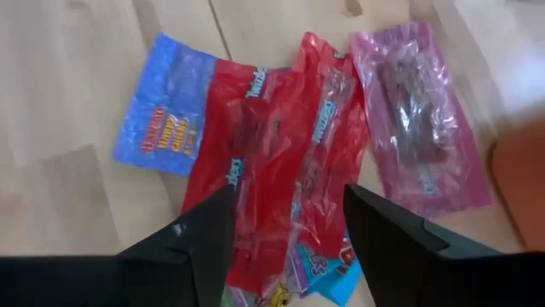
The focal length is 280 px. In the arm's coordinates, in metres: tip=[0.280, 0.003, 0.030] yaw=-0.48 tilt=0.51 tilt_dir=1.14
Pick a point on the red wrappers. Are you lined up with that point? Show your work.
Red wrappers: pixel (272, 171)
Where the gripper would land: (295, 198)
Offset right in the image ~ -0.011 m
Offset up in the image ~ 0.012 m
Image right, in the arm's axes = (cos(yaw), sin(yaw)) = (cos(-0.48), sin(-0.48)) = (0.887, -0.462)
Image up, in the arm's axes = (-sin(yaw), cos(yaw)) = (0.462, 0.887)
Move = offset right * image right + offset up * image up = -0.011 * (0.887, -0.462) + 0.012 * (0.462, 0.887) = (-0.004, 0.016) m
Target = tip + move = (0.280, 0.003) + (-0.004, 0.016) = (0.276, 0.019) m
Length of the move = sqrt((-0.004)**2 + 0.016**2) = 0.016 m
Lined up (within 0.02 m)? 0.016 < 0.02, so yes
